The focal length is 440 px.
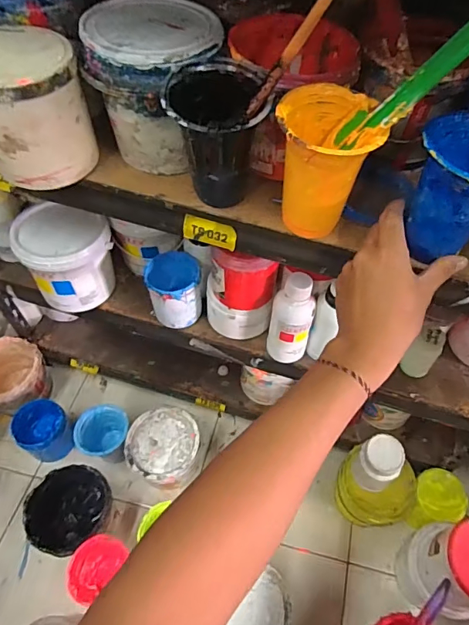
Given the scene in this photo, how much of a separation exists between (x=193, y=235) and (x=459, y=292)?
0.282 meters

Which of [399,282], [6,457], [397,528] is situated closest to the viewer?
[399,282]

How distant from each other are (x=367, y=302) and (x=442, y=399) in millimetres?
343

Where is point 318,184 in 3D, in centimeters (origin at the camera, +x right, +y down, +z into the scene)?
(7.1, -10.8, 35.9)

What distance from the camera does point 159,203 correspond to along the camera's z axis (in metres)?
0.450

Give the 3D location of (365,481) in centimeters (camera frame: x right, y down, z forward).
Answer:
(21.9, 27.9, 72.5)

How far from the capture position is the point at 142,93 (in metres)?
0.376

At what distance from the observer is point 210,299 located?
629 millimetres

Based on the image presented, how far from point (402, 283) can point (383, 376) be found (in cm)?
7.8

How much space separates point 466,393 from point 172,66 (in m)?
0.564

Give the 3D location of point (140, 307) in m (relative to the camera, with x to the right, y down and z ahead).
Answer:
(-0.142, -0.009, 0.684)

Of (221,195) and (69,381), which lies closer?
(221,195)

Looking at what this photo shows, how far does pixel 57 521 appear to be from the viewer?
800mm

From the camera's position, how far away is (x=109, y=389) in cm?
96.1

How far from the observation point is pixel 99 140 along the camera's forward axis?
0.481m

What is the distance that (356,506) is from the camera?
2.387ft

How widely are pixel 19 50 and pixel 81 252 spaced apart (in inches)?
10.24

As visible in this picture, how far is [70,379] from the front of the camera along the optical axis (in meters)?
0.958

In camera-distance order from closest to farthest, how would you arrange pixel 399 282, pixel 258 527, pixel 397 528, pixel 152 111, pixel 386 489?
pixel 258 527 → pixel 399 282 → pixel 152 111 → pixel 386 489 → pixel 397 528

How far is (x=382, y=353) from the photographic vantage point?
351mm

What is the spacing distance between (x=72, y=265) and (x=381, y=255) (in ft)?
1.363

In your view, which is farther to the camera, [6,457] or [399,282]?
[6,457]

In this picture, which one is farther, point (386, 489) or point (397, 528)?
point (397, 528)
